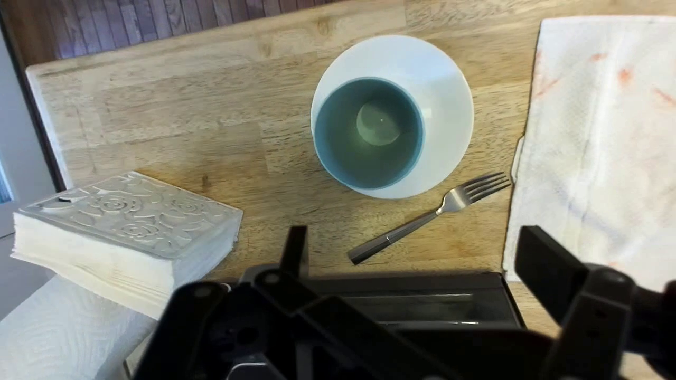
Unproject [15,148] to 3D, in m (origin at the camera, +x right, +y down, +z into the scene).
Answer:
(-1.278, -0.177, 1.519)

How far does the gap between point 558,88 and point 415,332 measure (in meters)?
0.39

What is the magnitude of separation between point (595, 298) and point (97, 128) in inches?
21.78

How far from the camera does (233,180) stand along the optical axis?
48.0 centimetres

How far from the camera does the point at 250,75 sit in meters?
0.44

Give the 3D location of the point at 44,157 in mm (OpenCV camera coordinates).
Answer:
(-1235, -150, 1615)

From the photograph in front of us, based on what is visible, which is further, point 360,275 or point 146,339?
point 360,275

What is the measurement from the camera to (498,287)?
40.4cm

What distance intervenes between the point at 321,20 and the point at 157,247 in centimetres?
28.2

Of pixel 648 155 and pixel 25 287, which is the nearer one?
pixel 648 155

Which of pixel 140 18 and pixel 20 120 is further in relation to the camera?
pixel 20 120

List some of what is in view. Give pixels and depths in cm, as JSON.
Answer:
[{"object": "round saucer", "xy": [448, 116], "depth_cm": 41.2}, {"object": "white cloth", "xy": [591, 158], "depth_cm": 40.2}, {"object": "fork", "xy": [402, 232], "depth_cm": 46.1}]

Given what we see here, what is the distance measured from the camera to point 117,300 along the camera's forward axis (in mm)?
325

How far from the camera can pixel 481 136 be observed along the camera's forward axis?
0.42m

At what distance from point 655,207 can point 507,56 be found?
222 millimetres

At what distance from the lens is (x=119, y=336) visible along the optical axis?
0.36 m

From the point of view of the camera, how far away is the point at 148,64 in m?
0.46

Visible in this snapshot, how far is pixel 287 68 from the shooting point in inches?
17.04
